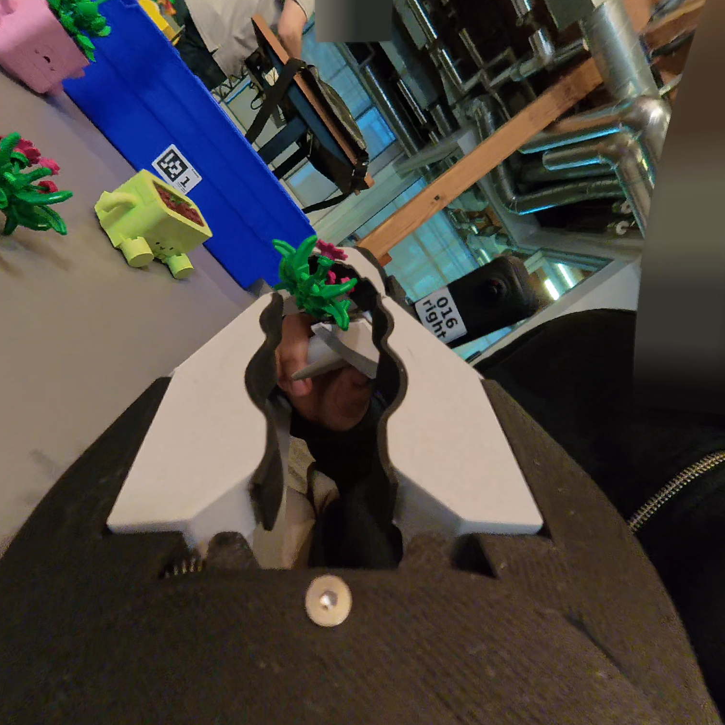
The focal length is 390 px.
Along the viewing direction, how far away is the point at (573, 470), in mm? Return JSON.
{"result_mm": 77}
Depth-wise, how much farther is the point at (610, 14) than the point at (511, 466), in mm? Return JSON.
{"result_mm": 2005}
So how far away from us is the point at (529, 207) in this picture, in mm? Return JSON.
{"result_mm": 3857}
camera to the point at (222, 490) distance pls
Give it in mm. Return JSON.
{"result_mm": 67}
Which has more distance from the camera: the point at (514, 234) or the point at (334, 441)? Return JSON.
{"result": "point at (514, 234)"}
